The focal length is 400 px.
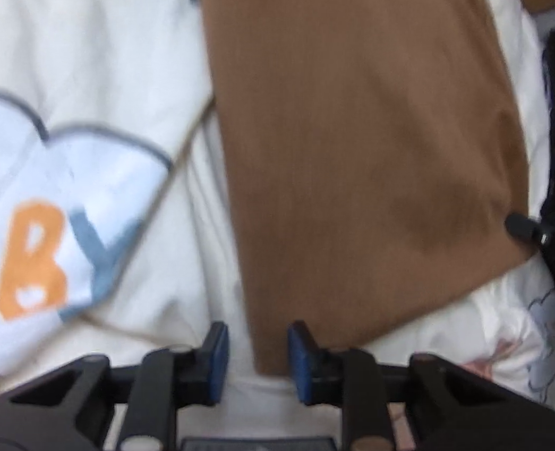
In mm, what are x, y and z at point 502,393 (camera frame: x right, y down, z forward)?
(52, 37, 72)

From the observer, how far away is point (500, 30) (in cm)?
35.6

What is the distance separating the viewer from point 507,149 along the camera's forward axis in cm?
28.6

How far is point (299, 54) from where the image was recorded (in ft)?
0.619

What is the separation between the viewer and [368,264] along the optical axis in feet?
0.662

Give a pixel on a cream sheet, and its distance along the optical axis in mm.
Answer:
(38, 40), 128 mm

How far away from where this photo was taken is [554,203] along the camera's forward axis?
1.100ft

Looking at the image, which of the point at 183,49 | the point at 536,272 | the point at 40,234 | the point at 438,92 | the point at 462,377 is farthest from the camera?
the point at 536,272

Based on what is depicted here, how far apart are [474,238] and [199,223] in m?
0.199

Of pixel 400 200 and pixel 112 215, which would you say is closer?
pixel 112 215

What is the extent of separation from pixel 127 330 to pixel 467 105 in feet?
0.890

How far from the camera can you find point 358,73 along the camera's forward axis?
207 mm

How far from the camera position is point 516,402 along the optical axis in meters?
0.068

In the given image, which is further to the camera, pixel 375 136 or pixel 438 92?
pixel 438 92

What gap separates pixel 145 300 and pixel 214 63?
0.108 meters

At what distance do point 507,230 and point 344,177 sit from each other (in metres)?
0.175

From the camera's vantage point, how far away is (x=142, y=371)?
0.276ft

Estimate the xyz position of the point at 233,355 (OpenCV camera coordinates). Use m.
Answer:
(-0.019, 0.056, 0.162)
